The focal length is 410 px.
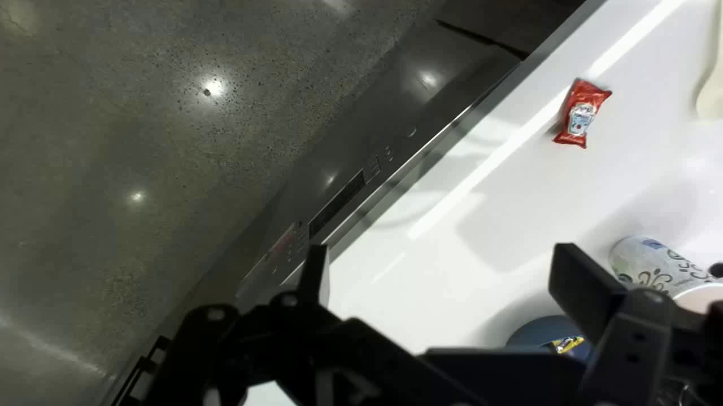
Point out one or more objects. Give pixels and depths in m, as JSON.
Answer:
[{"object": "display", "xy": [337, 204], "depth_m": 0.589}, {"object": "ketchup packet", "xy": [582, 116], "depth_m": 0.425}]

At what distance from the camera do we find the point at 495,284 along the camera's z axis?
0.535 metres

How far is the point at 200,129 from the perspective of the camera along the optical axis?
1.318 meters

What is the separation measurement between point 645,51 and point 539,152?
133 millimetres

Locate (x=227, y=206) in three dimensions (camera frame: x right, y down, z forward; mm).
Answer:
(-469, 4, 1435)

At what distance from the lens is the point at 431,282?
20.91 inches

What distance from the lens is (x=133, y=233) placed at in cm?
147.7

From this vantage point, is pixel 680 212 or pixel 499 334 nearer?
pixel 680 212

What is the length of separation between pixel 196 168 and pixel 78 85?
0.409 meters

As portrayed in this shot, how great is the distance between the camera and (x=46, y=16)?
117.3 centimetres

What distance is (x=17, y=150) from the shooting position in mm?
1338

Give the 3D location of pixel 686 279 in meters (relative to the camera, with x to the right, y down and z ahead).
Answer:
(0.329, 0.075, 0.423)

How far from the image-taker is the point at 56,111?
128.8 cm

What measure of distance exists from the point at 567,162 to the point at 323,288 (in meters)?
0.405

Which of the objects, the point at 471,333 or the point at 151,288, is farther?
the point at 151,288

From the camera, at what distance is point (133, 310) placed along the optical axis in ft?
5.386

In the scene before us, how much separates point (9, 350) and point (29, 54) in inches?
49.72

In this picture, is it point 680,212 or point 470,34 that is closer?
point 680,212
